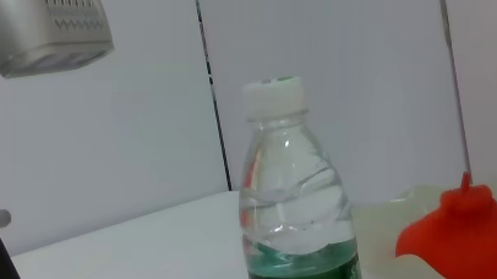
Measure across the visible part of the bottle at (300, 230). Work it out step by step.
Actual size ≈ 5.8 cm
Edges: (242, 240), (351, 223)
Size in pixels = √((351 − 242)² + (240 − 223)²) = 110 px
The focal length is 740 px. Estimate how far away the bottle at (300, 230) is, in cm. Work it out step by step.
Distance from the camera = focal length × actual size / size in pixels = 740 × 5.8 / 110 = 39.0 cm
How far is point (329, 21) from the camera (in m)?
0.783
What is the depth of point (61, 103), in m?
0.888
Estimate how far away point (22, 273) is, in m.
0.774
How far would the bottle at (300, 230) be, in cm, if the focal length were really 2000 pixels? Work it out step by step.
Distance from the camera = focal length × actual size / size in pixels = 2000 × 5.8 / 110 = 105.5 cm
